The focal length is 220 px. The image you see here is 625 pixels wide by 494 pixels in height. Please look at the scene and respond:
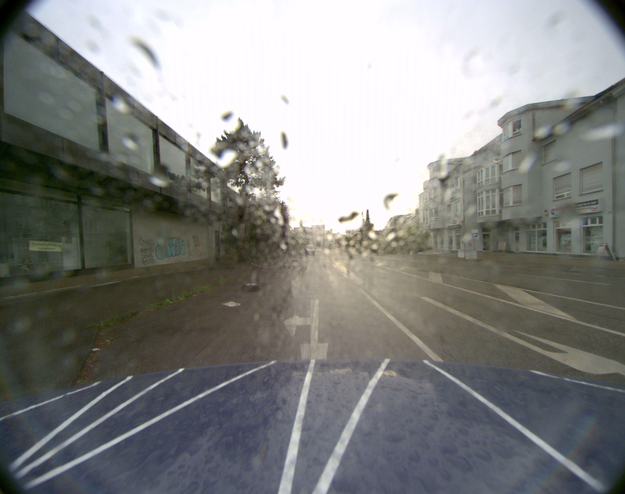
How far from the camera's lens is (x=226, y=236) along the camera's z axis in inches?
781

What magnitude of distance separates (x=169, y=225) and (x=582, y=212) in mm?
25878

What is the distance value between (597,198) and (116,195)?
25.4 meters

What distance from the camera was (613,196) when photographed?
1253cm

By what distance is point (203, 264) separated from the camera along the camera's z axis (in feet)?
53.6

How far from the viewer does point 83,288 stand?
7.83 m

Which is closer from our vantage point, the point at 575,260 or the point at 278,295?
the point at 278,295

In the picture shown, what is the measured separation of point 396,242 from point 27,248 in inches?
1932

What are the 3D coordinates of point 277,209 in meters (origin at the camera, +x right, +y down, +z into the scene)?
(-4.85, -5.25, 29.09)

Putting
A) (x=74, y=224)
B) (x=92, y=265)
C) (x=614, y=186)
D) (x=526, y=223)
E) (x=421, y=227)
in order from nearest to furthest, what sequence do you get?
(x=74, y=224) < (x=92, y=265) < (x=614, y=186) < (x=526, y=223) < (x=421, y=227)

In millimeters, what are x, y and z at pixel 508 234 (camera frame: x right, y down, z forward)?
(20176, -1578, 22683)

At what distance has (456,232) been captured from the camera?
85.5 feet

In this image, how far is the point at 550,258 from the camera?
15998mm

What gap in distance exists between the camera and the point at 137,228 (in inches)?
405

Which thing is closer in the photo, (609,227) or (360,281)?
(360,281)

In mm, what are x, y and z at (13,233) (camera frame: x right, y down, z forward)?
(-8571, -451, 6265)

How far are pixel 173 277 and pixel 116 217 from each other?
13.5ft

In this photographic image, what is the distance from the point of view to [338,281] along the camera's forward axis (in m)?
10.4

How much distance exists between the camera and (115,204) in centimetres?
909

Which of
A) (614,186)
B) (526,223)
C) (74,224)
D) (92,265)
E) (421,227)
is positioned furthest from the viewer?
(421,227)

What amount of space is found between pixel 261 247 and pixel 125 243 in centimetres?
1327

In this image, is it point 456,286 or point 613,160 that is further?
point 613,160

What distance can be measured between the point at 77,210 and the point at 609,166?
86.4ft
